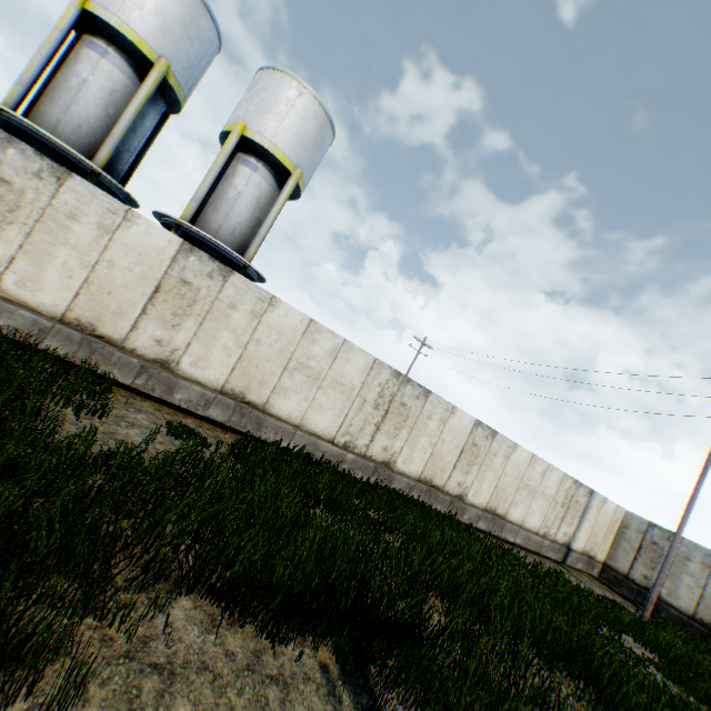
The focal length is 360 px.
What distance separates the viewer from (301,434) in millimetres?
10344

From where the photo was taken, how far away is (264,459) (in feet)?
26.3

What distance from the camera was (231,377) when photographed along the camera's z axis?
9375 mm

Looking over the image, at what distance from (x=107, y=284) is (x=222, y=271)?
2.50m

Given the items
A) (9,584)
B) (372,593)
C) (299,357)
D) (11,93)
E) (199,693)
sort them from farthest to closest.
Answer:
(11,93), (299,357), (372,593), (199,693), (9,584)

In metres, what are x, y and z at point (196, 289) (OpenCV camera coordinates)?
(-3.93, -1.63, 8.77)

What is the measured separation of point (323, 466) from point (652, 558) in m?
17.4

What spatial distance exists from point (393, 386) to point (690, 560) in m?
16.0

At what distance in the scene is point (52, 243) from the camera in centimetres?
754

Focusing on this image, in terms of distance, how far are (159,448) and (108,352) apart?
129 inches

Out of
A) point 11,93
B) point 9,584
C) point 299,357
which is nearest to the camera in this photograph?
point 9,584

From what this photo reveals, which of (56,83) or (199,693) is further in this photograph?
(56,83)

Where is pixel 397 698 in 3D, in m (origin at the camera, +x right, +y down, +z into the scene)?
(0.41, 3.39, 3.52)

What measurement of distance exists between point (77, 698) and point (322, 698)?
6.53ft

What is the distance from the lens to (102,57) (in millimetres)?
12234

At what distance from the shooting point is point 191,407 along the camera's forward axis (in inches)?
356

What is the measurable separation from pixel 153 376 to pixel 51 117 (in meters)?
10.6

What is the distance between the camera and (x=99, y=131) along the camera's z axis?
12.6 meters

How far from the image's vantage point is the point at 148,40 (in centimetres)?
1241

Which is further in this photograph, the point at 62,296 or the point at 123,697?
the point at 62,296

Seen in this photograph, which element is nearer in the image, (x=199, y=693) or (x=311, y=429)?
(x=199, y=693)

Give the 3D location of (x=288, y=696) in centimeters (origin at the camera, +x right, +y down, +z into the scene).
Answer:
(-57, 290, 302)

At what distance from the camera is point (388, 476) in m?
11.8
